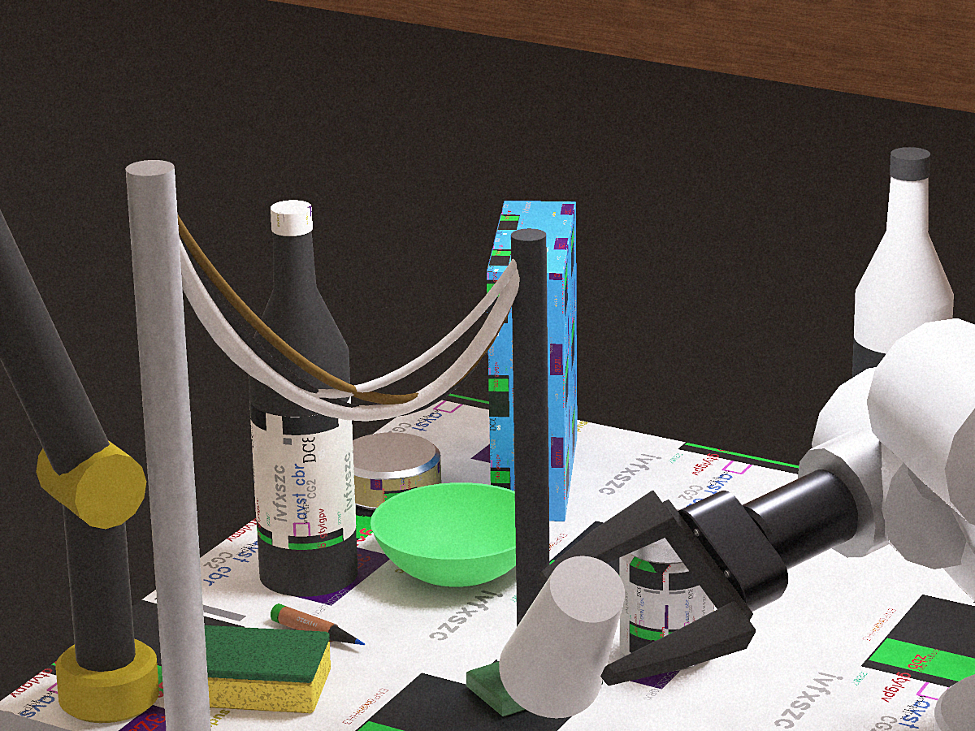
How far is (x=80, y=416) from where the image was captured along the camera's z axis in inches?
73.58

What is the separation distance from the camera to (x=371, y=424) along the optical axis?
441.0 cm

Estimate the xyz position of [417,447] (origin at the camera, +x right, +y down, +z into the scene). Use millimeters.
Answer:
(-58, 68, 2283)

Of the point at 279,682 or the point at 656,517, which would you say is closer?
the point at 656,517

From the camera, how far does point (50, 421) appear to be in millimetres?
1862

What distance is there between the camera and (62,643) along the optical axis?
3765 mm

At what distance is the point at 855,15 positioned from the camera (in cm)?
587.6

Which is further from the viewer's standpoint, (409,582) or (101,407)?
(101,407)

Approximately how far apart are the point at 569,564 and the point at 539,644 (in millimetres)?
54

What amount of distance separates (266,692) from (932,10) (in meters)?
4.09

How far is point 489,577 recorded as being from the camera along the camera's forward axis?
211.2cm

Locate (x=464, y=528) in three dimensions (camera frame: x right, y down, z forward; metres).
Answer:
(-0.018, 0.128, 2.196)

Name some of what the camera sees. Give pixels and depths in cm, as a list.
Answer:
- cup (564, 639): 169.1 cm
- sponge (266, 668): 195.8 cm

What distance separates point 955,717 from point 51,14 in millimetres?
5054

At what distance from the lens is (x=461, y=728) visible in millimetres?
1937

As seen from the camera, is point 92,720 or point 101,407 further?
point 101,407

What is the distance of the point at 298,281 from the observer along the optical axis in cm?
204.6

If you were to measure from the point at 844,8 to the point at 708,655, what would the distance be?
429.2cm
